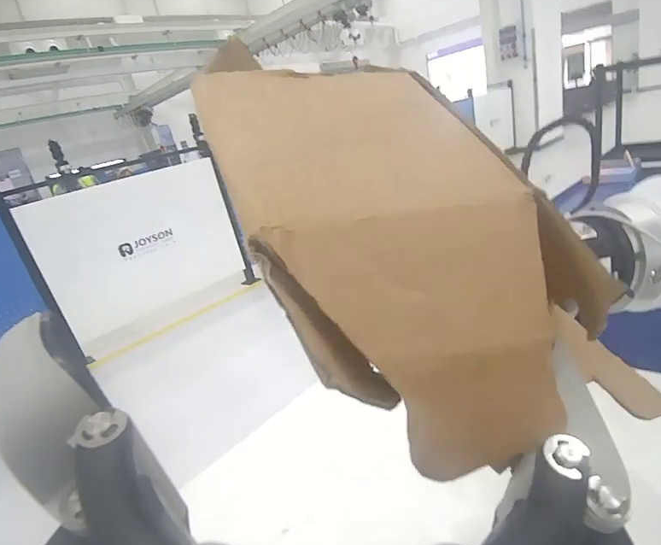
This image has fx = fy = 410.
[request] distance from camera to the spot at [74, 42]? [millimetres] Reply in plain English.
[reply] The camera is separated from the spot at [74, 42] by 5536 mm.
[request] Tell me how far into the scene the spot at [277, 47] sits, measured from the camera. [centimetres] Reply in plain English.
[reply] From the lens, the spot at [277, 47] is about 675.6 cm away.
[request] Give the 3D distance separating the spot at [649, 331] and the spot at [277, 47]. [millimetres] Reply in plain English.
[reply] The straight-line distance between the spot at [649, 331] and the spot at [277, 47] is 7229 mm.
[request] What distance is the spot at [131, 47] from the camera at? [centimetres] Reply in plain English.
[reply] The depth of the spot at [131, 47] is 587.1 cm.
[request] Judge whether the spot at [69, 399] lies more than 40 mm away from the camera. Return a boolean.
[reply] True
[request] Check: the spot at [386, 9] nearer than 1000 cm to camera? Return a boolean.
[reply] True
